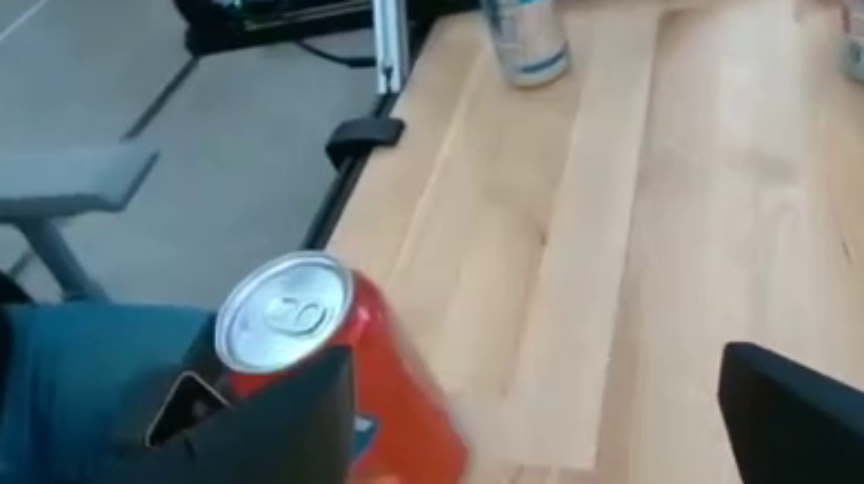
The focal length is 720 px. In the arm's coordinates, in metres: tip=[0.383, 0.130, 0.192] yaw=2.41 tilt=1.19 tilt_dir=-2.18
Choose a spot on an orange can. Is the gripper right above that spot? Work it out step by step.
Orange can: pixel (303, 307)
Going straight down, the gripper lands: below the image
Error right in the image: about -0.100 m
Error up in the image: about 0.105 m
Image right, in the arm's axes = (cos(yaw), sin(yaw)) = (cos(2.41), sin(2.41)) = (-0.744, 0.668)
Image up, in the arm's axes = (-sin(yaw), cos(yaw)) = (-0.668, -0.744)
Move = error right * image right + error up * image up = -0.100 * (-0.744, 0.668) + 0.105 * (-0.668, -0.744) = (0.004, -0.145) m
Target = tip + move = (0.383, 0.130) + (0.004, -0.145) = (0.387, -0.015) m
Length of the move = sqrt(0.004^2 + (-0.145)^2) = 0.145 m
Lined up (within 0.02 m)? 0.145 >= 0.02, so no
